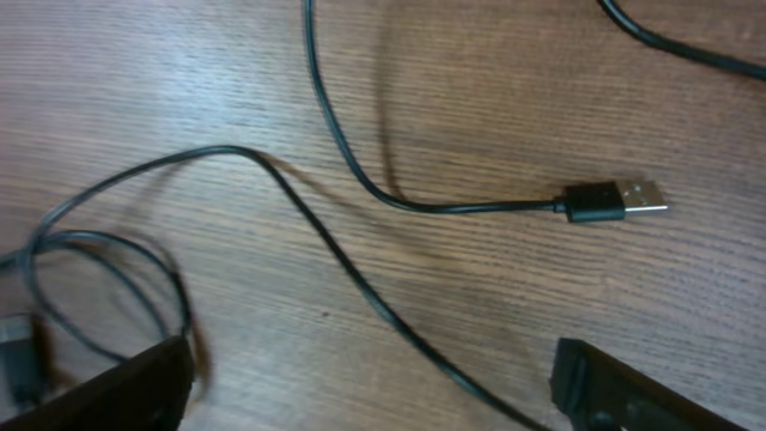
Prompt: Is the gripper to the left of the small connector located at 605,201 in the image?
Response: yep

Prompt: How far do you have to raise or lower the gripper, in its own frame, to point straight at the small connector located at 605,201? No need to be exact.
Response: up: 1 inch

